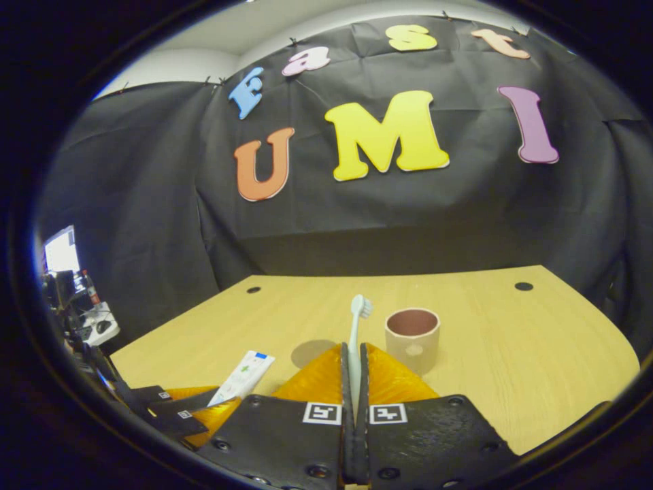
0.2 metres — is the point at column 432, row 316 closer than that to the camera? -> No.
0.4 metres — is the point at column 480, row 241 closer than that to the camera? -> No.
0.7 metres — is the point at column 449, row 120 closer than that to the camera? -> Yes.
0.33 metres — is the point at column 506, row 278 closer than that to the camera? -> No.
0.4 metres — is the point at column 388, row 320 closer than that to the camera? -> Yes.
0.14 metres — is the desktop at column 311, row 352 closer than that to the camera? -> No.
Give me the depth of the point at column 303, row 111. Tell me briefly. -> The depth of the point at column 303, row 111 is 0.676 metres.
